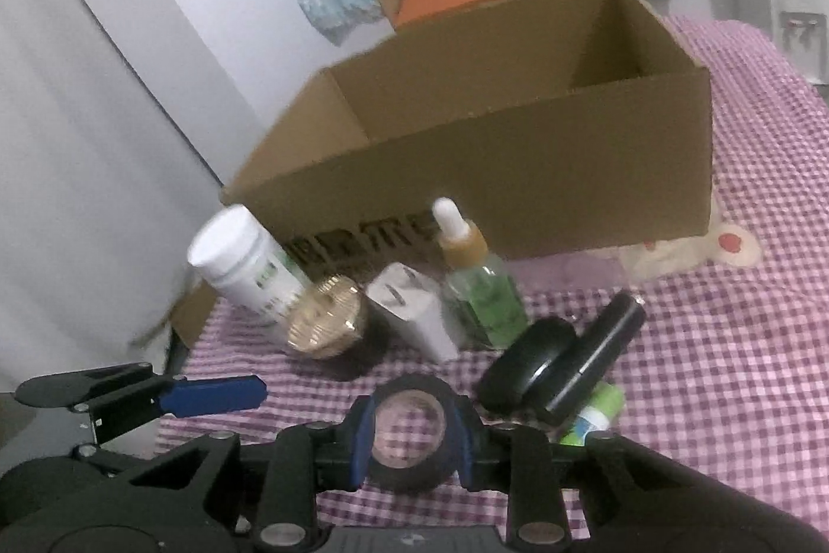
(1) Suppose the camera faces due south. Is the black tape roll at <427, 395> on the east or west side of the white bottle at <233, 253>?
Solution: west
(2) If this photo were printed on clear film and viewed from the back, would the white bottle at <233, 253> be on the left or right of the black tape roll?
Solution: right
(3) Which side should I shove the box at <559, 111> from, left or right, so it slides out of the frame across the closer side edge?
Solution: left
